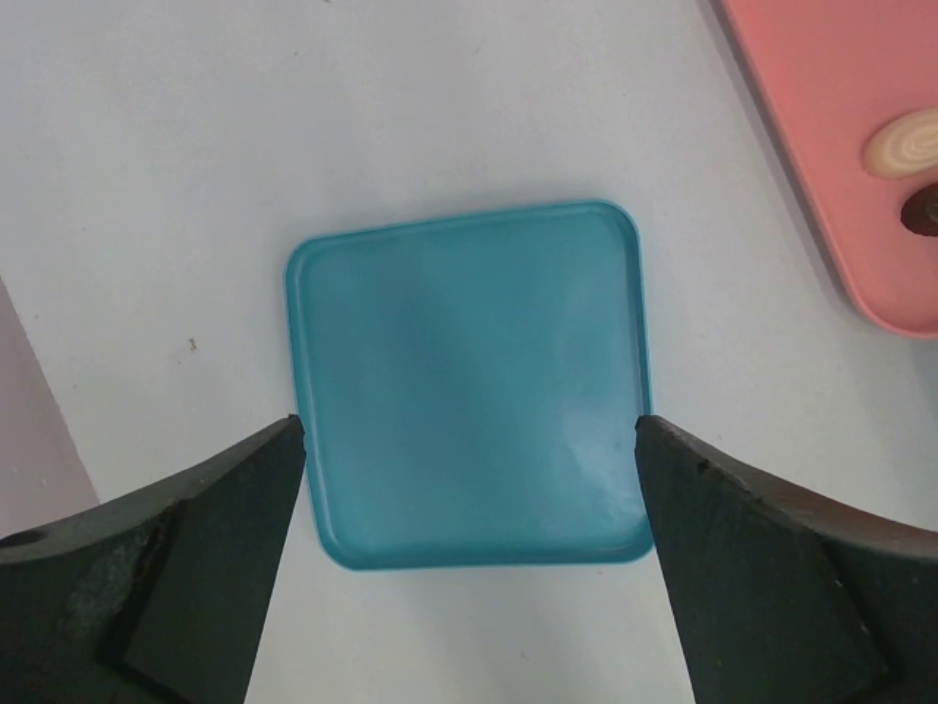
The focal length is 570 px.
* **tool tip to the lid at (440,323) along axis:** 12.4 cm
* **the tray at (821,132) approach depth from the gripper tips:** 16.5 cm
* **lateral correction for the lid at (440,323):** Left
* **the tray at (821,132) left-right relation to gripper:** Right
